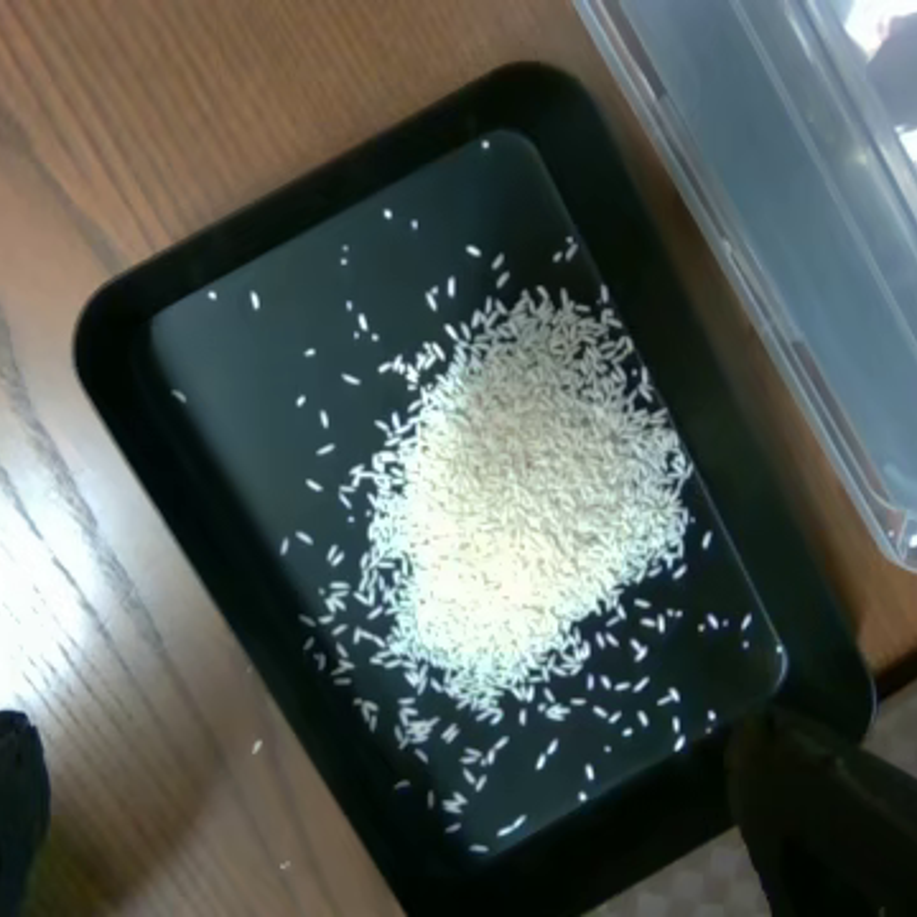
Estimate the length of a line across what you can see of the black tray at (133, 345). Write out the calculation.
True size ~ 29.1 cm
Opposite edges: (302, 178), (674, 858)
Apparent size = sqrt((674 - 302)**2 + (858 - 178)**2) = 775 px
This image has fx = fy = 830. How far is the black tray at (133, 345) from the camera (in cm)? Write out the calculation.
Depth = focal length * true size / apparent size = 830 * 29.1 / 775 = 31.2 cm
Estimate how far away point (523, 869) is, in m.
0.330
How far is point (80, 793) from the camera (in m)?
0.315
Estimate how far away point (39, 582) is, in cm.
30.5
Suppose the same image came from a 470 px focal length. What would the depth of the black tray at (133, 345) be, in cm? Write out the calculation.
Depth = focal length * true size / apparent size = 470 * 29.1 / 775 = 17.6 cm
